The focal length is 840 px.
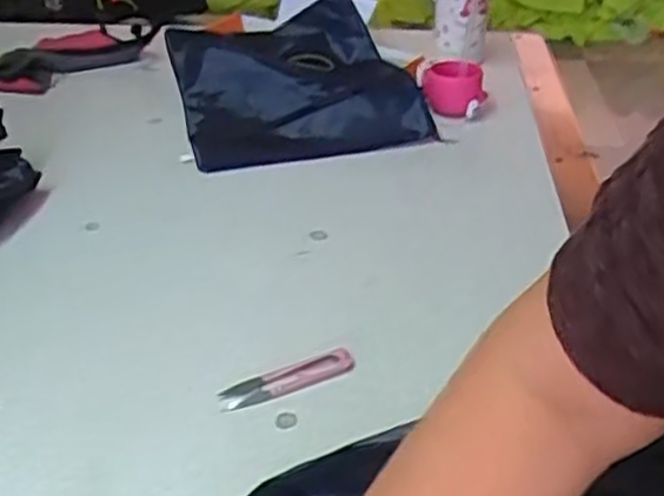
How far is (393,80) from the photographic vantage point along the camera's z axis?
1030mm

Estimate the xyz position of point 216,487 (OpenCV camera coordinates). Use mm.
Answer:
(-76, 157, 557)

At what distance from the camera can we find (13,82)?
1066 millimetres

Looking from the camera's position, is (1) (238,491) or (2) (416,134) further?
(2) (416,134)

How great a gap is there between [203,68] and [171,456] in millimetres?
624

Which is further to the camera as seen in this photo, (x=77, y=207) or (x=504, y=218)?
(x=504, y=218)

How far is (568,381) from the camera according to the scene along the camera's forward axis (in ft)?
1.202

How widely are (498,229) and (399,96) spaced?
21.0cm

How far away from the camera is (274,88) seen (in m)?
1.034

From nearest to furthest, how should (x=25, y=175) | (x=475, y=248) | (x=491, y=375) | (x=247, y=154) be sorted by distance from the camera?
(x=491, y=375)
(x=25, y=175)
(x=247, y=154)
(x=475, y=248)

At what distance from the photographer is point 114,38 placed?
3.919ft

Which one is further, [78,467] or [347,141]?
[347,141]

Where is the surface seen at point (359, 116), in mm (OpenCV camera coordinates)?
(33, -155, 989)

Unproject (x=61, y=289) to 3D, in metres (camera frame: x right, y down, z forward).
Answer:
(-0.249, 0.038, 0.773)

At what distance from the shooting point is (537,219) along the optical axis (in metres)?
1.082

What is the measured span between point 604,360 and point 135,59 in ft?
3.146

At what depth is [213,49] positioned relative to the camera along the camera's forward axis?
3.628ft

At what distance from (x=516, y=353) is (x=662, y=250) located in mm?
89

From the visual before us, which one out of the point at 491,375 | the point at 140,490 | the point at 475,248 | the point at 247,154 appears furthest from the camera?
the point at 475,248

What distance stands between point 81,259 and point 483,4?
0.642 metres

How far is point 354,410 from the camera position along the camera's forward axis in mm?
620

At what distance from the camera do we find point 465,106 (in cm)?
100.3

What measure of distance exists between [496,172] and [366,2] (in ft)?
1.073
